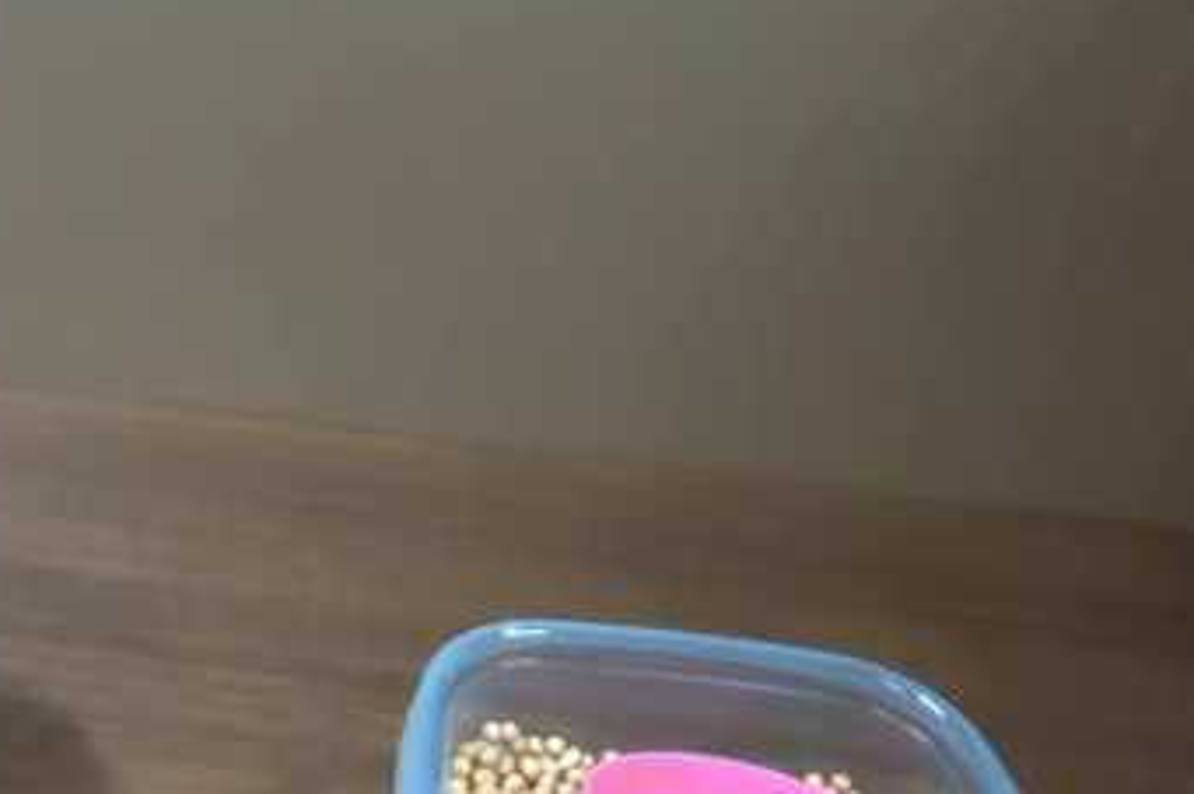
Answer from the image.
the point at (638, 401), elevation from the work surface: 3.5cm
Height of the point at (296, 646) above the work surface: 0.0cm
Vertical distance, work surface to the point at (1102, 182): 18.2cm
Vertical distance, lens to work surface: 26.1cm
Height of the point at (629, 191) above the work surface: 14.7cm
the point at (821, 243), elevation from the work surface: 13.3cm
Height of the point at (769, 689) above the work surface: 6.5cm
